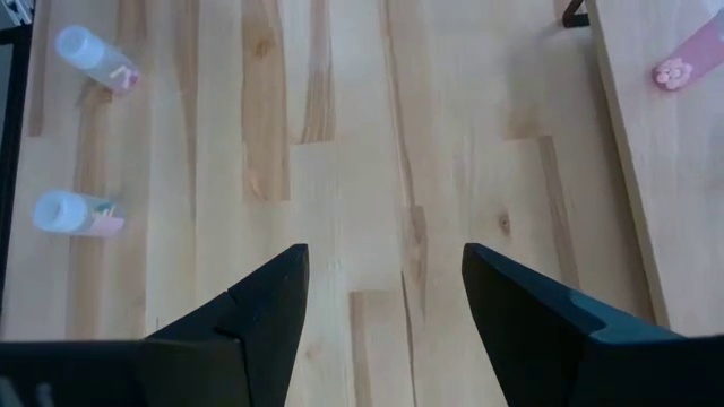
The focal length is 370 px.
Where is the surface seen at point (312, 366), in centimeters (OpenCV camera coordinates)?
(-3.7, 12.9, 28.6)

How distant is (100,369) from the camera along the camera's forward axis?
33 mm

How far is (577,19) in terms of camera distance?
310 millimetres

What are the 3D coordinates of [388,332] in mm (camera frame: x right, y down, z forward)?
(22, 101, 284)

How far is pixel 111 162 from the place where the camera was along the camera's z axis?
13.59 inches

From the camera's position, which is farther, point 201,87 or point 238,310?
point 201,87

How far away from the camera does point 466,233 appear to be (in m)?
0.291

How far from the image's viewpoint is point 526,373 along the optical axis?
74mm

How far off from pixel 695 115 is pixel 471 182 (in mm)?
151

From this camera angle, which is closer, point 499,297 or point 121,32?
point 499,297

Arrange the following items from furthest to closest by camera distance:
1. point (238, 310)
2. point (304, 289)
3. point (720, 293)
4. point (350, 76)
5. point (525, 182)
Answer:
point (350, 76), point (525, 182), point (720, 293), point (304, 289), point (238, 310)

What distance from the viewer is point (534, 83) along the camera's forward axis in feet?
1.009

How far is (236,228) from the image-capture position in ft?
1.038

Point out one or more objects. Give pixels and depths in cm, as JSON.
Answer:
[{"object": "shelf", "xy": [669, 147], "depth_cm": 23.9}]

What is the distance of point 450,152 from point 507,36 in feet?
0.387

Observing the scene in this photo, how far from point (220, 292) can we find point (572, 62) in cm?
35.7

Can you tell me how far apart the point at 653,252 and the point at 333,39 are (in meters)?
0.303

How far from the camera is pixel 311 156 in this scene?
0.320 metres
